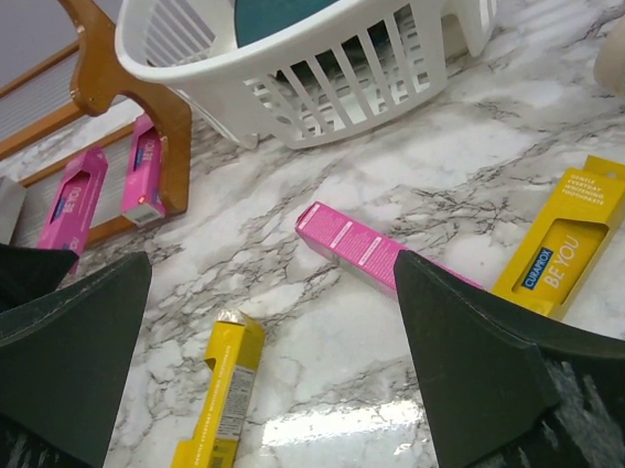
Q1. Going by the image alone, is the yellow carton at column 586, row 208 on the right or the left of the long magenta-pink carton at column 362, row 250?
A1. right

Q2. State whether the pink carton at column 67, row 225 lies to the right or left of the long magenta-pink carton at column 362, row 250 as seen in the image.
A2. left

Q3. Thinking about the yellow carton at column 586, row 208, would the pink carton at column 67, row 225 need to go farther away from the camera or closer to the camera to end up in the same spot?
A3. closer

